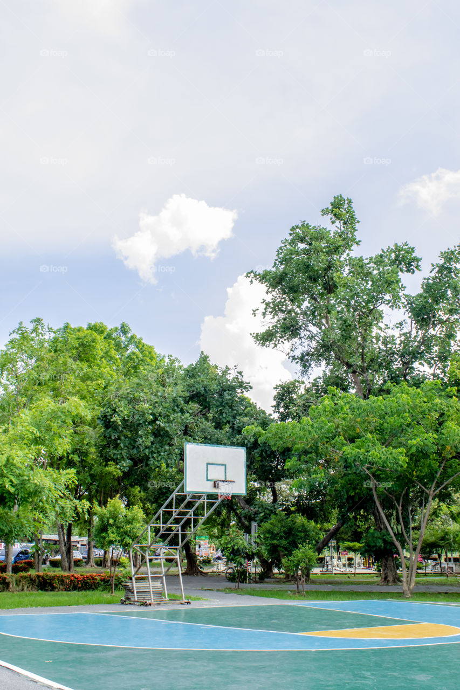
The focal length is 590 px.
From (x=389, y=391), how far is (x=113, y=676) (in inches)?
833

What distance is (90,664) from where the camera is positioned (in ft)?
28.2

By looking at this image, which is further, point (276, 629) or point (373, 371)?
point (373, 371)

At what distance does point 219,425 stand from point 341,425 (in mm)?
10616

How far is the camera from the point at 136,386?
25.6 meters

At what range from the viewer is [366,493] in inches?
960

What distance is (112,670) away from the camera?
26.7 feet

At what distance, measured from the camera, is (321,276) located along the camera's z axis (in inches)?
1084

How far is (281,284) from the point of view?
2883cm

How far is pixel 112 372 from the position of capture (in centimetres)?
2986

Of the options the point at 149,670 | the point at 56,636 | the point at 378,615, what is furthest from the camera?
the point at 378,615

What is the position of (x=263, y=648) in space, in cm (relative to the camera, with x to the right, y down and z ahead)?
(58, 522, 1012)

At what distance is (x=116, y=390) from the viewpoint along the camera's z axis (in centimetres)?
2506

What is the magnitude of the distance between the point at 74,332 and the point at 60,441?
11.7 m

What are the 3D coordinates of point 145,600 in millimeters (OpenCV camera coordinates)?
(-2474, 7524, 17297)

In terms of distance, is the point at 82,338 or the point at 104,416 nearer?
the point at 104,416

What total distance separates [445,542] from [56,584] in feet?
88.3

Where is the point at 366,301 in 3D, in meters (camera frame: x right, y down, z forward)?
(5.92, -1.87, 25.41)

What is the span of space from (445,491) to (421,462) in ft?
18.1

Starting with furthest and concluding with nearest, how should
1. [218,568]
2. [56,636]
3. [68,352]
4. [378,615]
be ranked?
[218,568], [68,352], [378,615], [56,636]

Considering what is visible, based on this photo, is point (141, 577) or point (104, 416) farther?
point (104, 416)

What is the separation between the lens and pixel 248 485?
98.6 feet

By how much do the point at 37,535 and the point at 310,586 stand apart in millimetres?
11909
